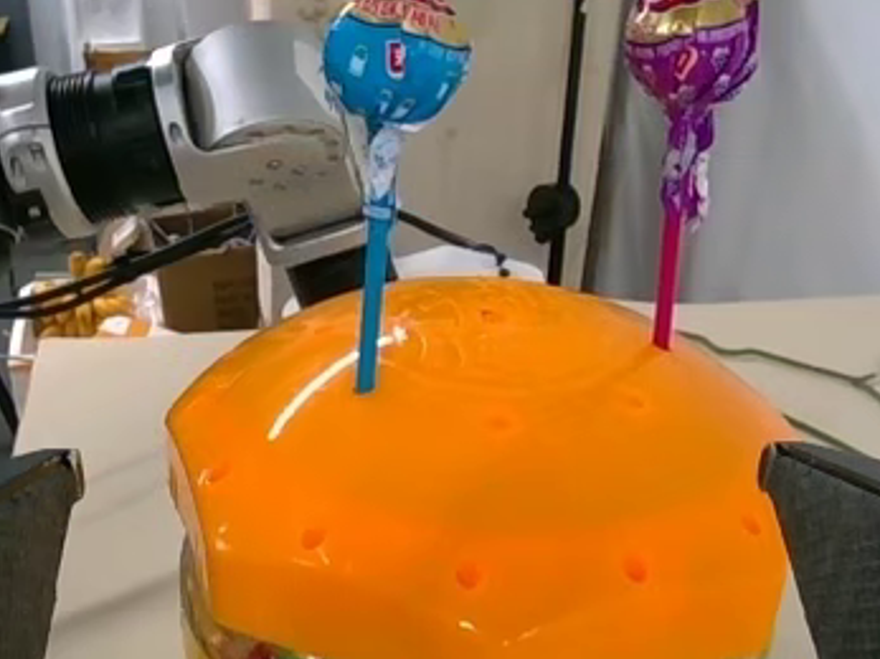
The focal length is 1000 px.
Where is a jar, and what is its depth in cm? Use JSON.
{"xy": [483, 586], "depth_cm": 17.4}
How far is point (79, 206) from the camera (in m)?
0.373
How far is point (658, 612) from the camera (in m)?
0.177
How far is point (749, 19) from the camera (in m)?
0.191
